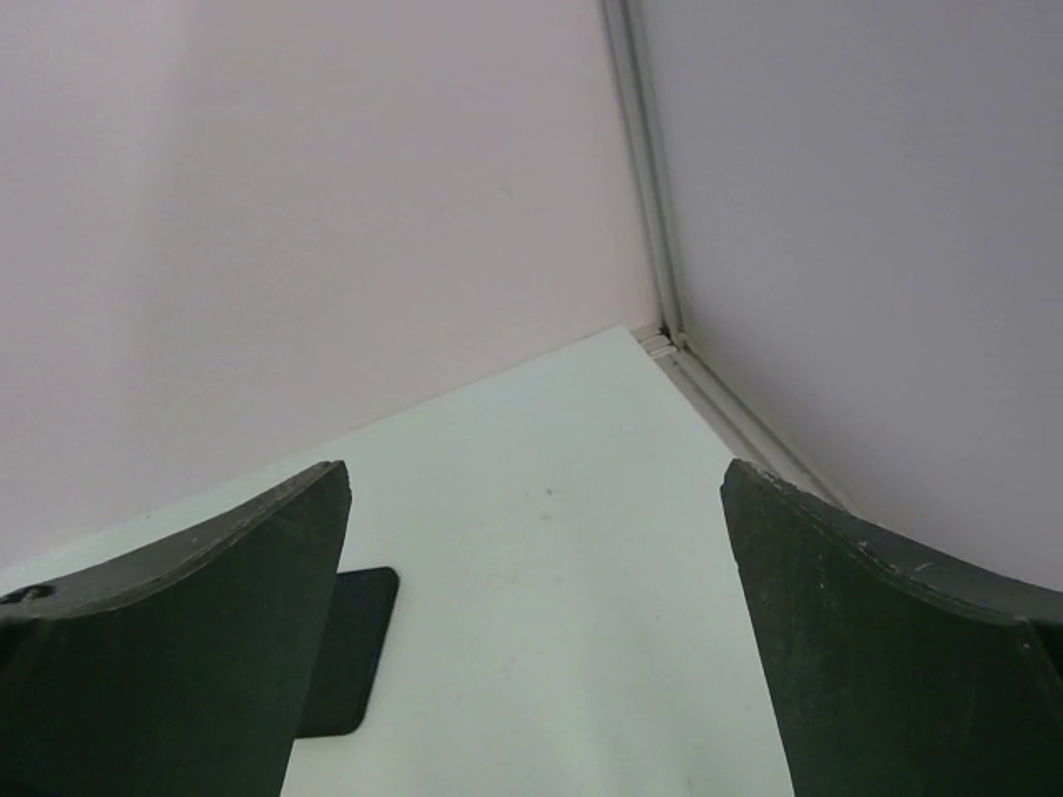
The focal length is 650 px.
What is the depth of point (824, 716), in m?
0.097
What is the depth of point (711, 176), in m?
0.615
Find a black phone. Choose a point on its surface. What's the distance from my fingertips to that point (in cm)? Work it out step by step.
Where the fingertips would meet: pixel (533, 476), depth: about 14.9 cm
Black phone: pixel (362, 593), depth: about 58.0 cm
Forward = object depth - fingertip depth = 58.0 - 14.9 = 43.1 cm
Right of the fingertips: about -15.6 cm
Down from the fingertips: about 15.4 cm
Straight-line distance = sqrt(forward^2 + right^2 + down^2) = sqrt(43.1^2 + (-15.6)^2 + 15.4^2) = 48.4 cm
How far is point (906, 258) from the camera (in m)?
0.400
